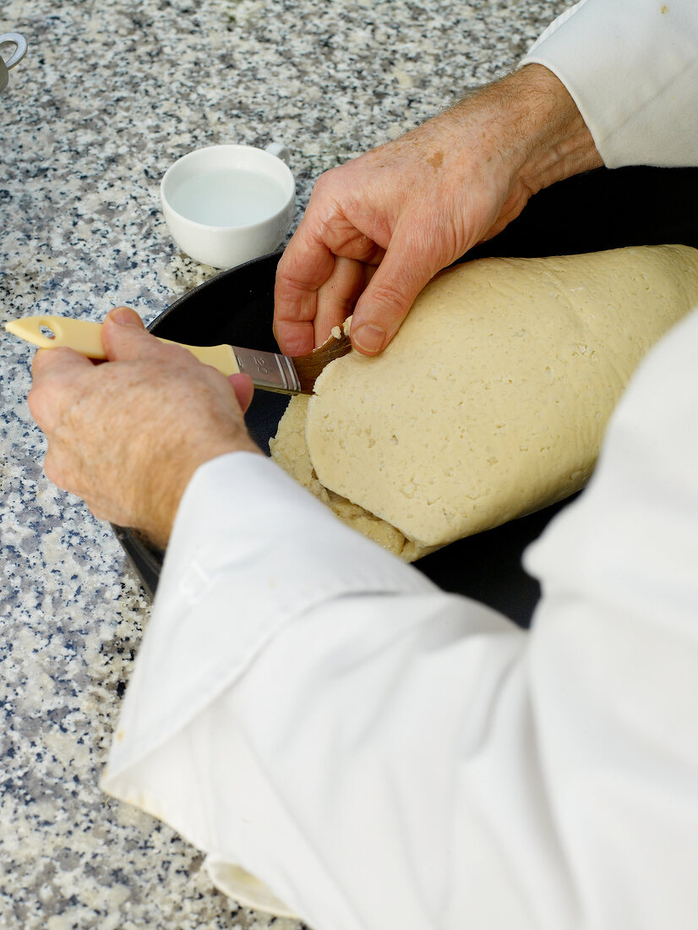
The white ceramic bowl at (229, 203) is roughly 85 millimetres across.
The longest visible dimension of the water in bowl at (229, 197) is 75 millimetres.
